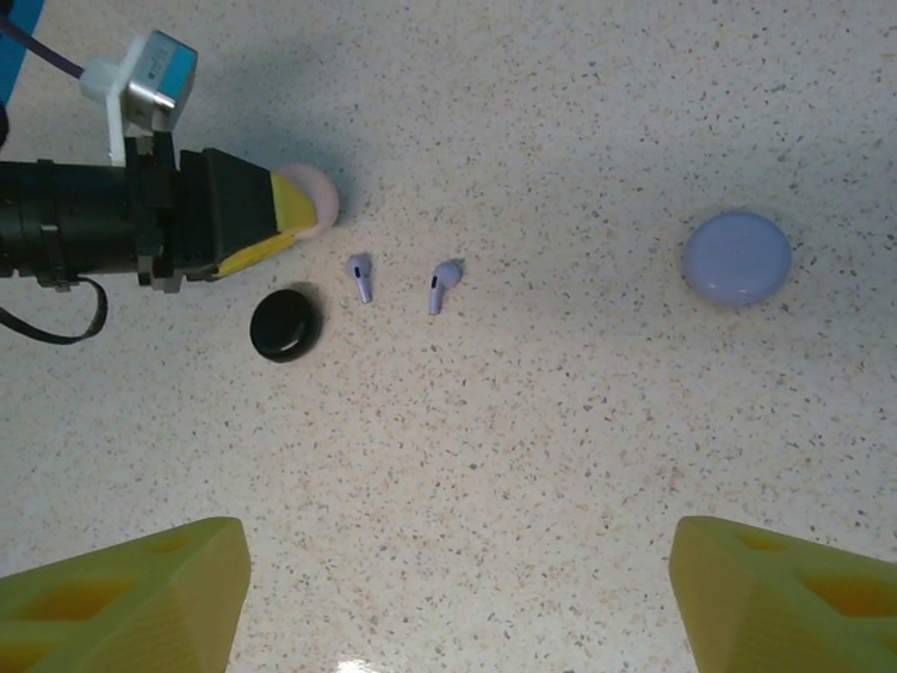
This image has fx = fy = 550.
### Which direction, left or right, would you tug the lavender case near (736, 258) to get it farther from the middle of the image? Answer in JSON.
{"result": "right"}

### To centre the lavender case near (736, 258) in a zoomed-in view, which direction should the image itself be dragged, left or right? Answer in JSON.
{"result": "left"}

